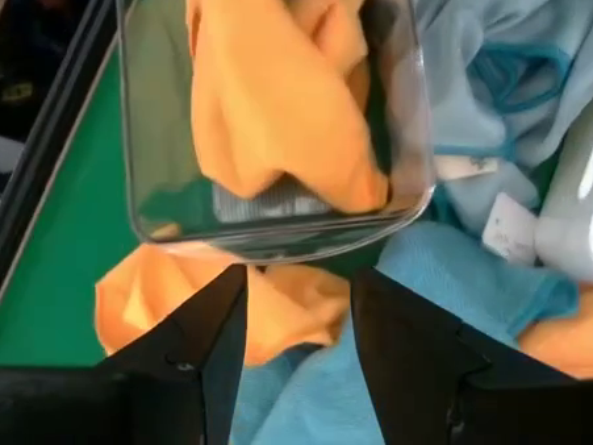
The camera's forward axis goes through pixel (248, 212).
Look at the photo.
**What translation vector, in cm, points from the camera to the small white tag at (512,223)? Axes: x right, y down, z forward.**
(15.8, 0.6, 25.4)

